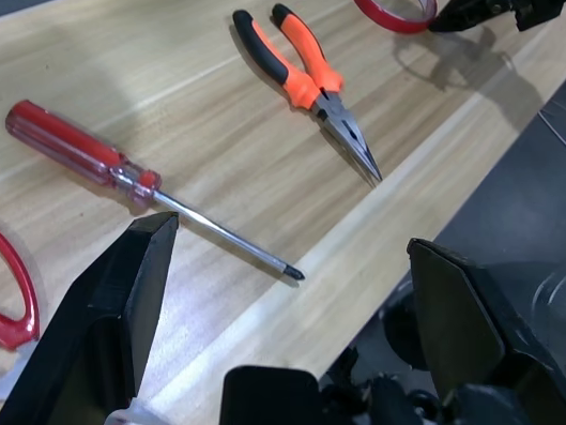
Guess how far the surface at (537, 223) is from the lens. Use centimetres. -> approx. 120.3 cm
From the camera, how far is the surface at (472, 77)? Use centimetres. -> approx. 36.7 cm
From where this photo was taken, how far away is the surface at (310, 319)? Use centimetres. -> approx. 22.8 cm
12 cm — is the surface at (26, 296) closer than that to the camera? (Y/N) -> N
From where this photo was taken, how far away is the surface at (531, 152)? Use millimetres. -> approx. 1336 mm
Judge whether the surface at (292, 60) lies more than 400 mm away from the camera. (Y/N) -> N
